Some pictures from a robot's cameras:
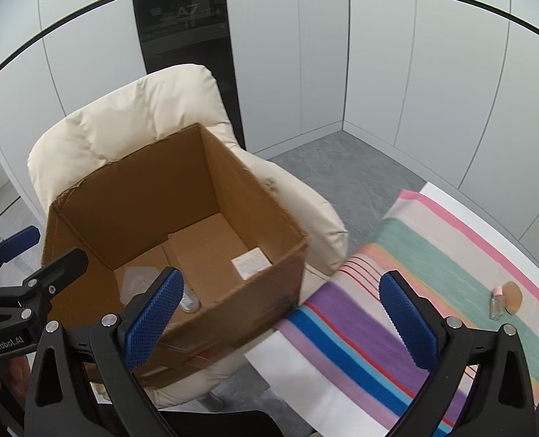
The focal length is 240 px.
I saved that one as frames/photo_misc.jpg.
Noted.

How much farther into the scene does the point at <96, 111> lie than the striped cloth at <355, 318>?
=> approximately 7.7 cm
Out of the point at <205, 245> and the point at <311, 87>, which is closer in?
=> the point at <205, 245>
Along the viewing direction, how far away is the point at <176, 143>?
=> approximately 34.6 cm
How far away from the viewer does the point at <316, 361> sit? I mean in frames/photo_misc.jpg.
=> approximately 27.1 cm
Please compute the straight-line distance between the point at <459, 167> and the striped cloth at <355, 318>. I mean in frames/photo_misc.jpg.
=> approximately 108.6 cm
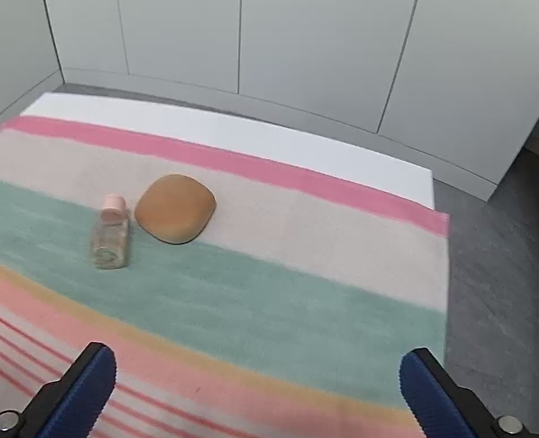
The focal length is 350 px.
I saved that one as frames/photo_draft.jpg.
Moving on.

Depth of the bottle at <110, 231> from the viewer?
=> approximately 25.5 cm
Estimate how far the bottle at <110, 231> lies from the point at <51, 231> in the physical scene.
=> approximately 7.0 cm
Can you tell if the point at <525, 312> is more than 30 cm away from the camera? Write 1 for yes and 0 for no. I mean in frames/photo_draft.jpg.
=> 1
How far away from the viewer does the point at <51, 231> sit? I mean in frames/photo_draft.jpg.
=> approximately 26.8 cm
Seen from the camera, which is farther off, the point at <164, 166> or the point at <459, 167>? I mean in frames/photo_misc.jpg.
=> the point at <459, 167>
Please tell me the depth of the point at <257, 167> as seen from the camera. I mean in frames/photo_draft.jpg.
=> approximately 33.6 cm
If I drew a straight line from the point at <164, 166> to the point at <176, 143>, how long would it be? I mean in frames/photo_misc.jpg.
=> approximately 4.5 cm
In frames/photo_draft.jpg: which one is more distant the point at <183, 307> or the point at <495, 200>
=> the point at <495, 200>
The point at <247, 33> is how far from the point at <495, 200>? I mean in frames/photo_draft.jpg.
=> approximately 98.1 cm
